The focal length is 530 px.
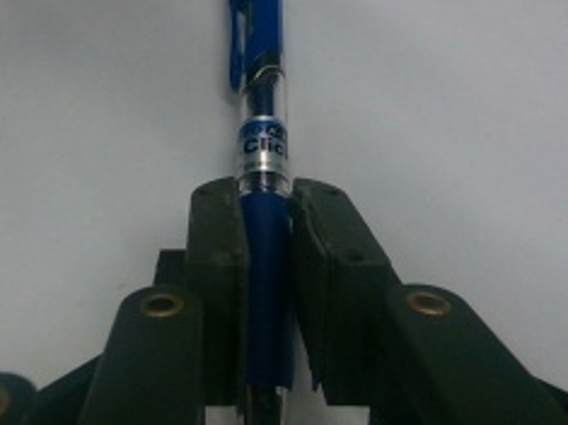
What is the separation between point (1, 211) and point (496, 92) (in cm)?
12.9

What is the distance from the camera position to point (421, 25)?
0.513 ft

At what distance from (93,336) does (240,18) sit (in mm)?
88

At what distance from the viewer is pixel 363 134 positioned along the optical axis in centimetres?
13.5

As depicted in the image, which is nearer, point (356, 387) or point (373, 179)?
point (356, 387)

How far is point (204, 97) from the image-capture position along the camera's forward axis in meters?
0.136

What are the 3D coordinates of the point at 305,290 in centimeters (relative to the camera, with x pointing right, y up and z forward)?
(0.3, -1.2, 8.5)

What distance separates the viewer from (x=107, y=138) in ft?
0.415

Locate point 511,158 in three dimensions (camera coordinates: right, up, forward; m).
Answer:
(0.055, 0.013, 0.135)

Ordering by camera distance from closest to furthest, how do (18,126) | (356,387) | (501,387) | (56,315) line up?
(501,387), (356,387), (56,315), (18,126)

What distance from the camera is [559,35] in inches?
6.24

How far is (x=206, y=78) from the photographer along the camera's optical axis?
139mm

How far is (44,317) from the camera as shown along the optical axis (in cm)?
10.4

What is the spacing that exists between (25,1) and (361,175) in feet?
0.370

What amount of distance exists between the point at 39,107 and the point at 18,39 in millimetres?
28

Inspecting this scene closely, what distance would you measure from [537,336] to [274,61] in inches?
3.12

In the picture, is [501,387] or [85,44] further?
[85,44]

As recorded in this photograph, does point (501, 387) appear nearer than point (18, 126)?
Yes

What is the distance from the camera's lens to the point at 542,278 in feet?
0.392

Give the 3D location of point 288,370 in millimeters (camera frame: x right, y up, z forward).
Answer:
(0, -25, 84)

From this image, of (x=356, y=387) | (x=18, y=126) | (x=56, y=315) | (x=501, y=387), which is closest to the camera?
(x=501, y=387)

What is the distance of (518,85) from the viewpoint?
0.483 feet

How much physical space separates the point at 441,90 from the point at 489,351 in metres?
0.095
